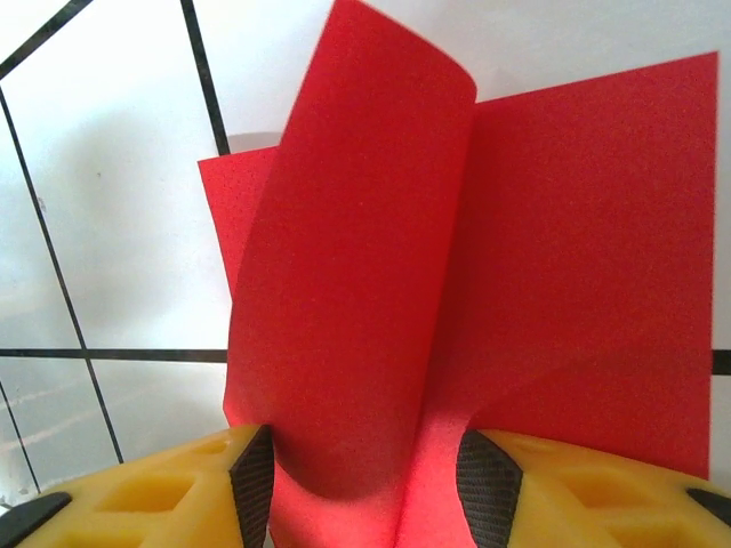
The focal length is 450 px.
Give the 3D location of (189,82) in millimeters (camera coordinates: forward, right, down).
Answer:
(98, -38, -43)

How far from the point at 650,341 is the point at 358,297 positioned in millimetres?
45

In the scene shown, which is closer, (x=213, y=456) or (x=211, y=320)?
(x=213, y=456)

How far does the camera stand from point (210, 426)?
0.420ft

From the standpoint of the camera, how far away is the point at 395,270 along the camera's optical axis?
0.252ft

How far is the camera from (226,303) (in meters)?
0.110

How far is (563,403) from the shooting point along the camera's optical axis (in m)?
0.074

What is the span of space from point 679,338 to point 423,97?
0.050 m

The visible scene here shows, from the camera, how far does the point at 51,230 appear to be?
0.146 meters

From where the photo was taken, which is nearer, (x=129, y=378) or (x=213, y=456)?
(x=213, y=456)

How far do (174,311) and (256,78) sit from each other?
67mm

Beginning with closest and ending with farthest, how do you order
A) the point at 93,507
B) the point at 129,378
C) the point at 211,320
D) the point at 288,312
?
the point at 93,507 → the point at 288,312 → the point at 211,320 → the point at 129,378

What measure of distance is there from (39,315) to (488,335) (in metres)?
0.170

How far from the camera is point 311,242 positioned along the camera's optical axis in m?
0.079

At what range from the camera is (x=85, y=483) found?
68 mm

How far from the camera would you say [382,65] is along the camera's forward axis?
0.221ft

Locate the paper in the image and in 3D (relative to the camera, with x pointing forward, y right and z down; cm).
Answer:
(548,252), at (6.9, 2.8, -0.4)

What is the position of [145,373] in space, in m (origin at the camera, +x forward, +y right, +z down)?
(0.139, -0.068, 0.029)
